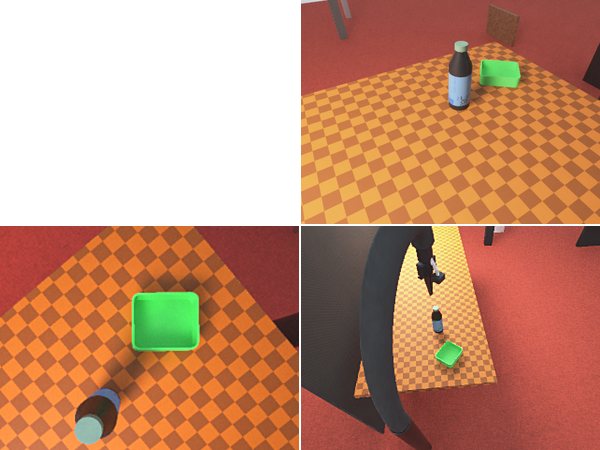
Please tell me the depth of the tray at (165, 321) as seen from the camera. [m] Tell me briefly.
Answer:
In camera coordinates, the tray at (165, 321) has a depth of 0.398 m.
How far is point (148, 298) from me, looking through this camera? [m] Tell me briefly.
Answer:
The camera is separated from point (148, 298) by 0.392 m.
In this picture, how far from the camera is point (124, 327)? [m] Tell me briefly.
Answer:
Point (124, 327) lies at roughly 0.391 m from the camera.
